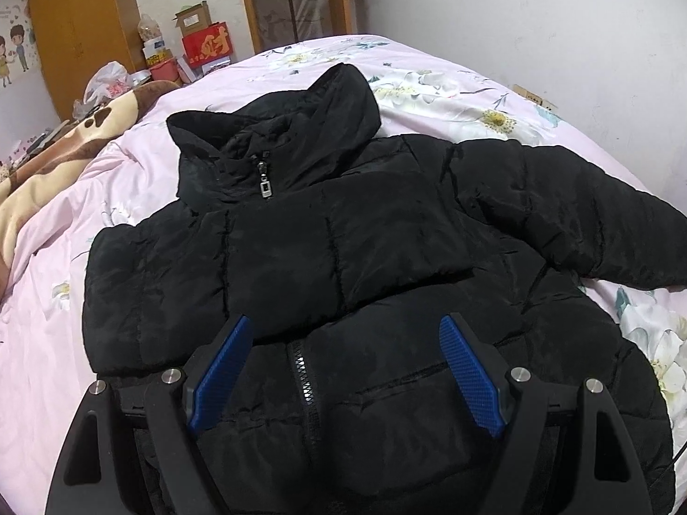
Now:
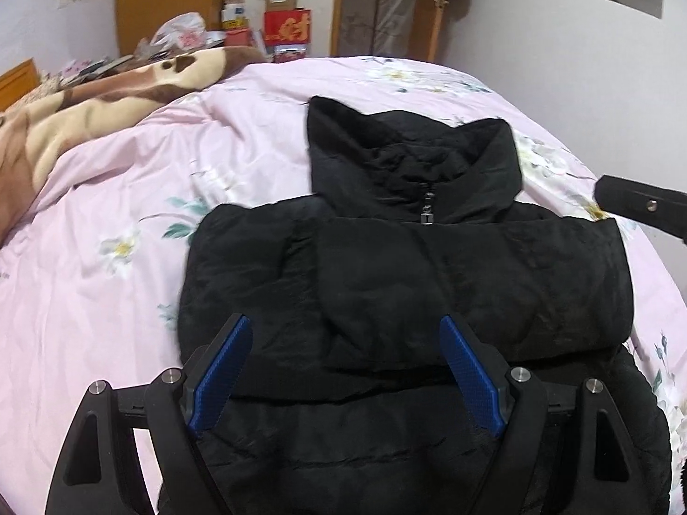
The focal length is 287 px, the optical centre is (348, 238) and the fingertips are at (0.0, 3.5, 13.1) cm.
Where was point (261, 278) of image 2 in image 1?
[121, 278]
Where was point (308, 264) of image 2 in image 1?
[149, 260]
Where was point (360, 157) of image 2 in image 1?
[206, 153]
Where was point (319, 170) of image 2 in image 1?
[183, 177]
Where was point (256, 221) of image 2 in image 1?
[115, 235]
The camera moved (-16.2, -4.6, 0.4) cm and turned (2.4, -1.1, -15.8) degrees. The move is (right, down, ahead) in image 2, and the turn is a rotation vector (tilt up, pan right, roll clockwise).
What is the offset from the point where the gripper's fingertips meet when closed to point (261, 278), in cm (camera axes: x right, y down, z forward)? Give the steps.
In image 1: (121, 278)
Lens distortion: too large to triangulate
Depth ≈ 21.9 cm
Right of the camera ≈ -6.9 cm
Down from the camera ≈ 3.2 cm
From the fingertips = (right, down, depth) − fingertips = (-6.9, 3.2, 21.9) − (0.0, 3.5, 13.1) = (-6.9, -0.3, 8.8) cm
Would the fingertips close on that exact spot? no
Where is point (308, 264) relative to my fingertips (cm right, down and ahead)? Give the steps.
In image 1: (149, 260)
Lens distortion: too large to triangulate
Depth ≈ 23.5 cm
Right of the camera = (x − centre x) × depth / focal length = (308 − 348) × 23.5 / 287 = -3.3 cm
Down from the camera = (y − centre y) × depth / focal length = (264 − 238) × 23.5 / 287 = 2.1 cm
From the fingertips = (right, down, depth) − fingertips = (-3.3, 2.1, 23.5) − (0.0, 3.5, 13.1) = (-3.3, -1.4, 10.4) cm
Would the fingertips close on that exact spot? no
